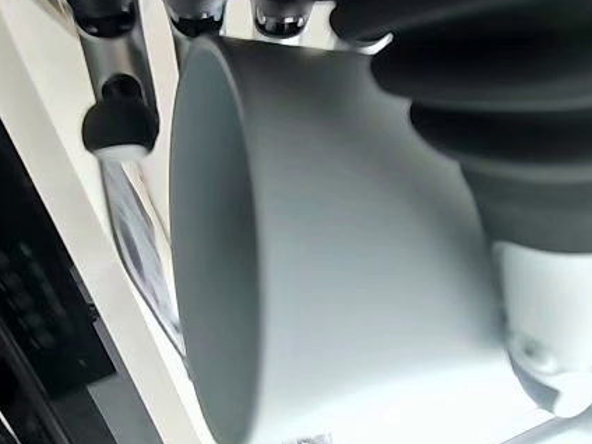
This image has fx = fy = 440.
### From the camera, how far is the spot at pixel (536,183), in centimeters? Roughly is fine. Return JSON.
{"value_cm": 6}

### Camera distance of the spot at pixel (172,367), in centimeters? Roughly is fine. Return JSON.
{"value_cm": 51}

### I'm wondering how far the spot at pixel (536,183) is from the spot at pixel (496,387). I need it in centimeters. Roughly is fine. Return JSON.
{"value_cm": 5}

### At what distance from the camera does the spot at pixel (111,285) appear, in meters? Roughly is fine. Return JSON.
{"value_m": 0.44}

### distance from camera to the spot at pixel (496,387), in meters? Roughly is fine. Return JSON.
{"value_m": 0.10}

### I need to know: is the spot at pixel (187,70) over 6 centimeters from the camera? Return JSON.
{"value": true}

